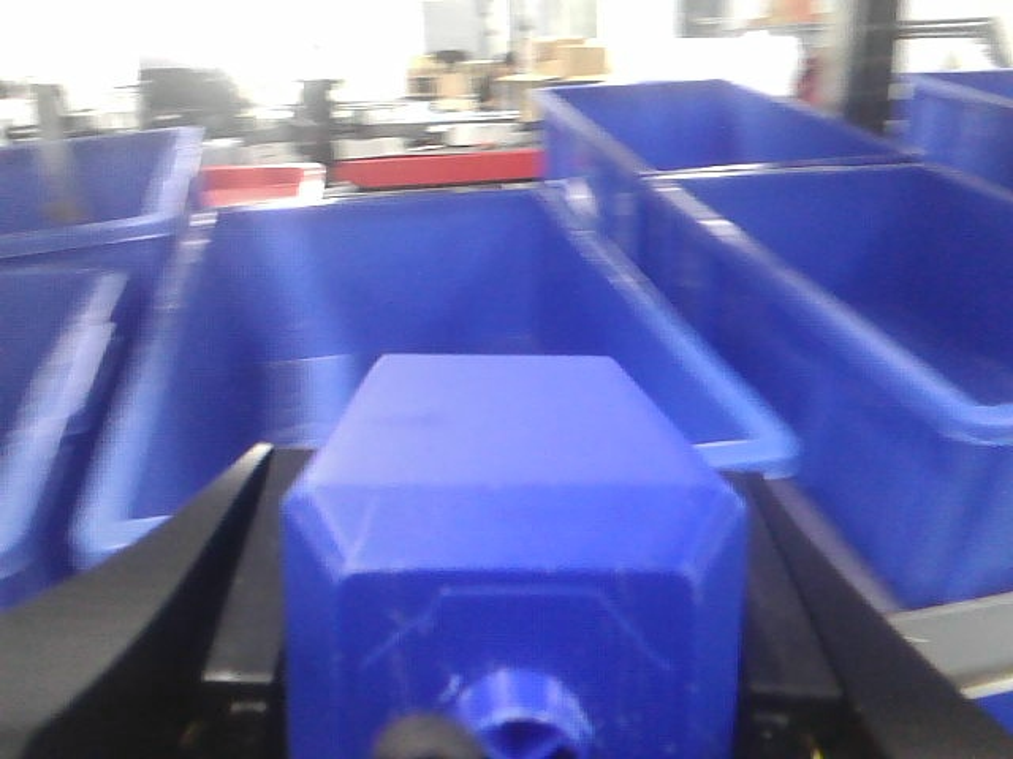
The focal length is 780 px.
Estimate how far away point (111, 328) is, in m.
0.597
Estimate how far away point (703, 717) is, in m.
0.072
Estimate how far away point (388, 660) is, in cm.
6.9
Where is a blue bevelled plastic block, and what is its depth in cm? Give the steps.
Pixel: (515, 557)
Endpoints: (285, 557), (743, 557)
Span in the image = 743 - 285 = 458 px
True span ≈ 4.4 cm
Depth = focal length * true span / span in the image = 780 * 4.4 / 458 = 7.5 cm
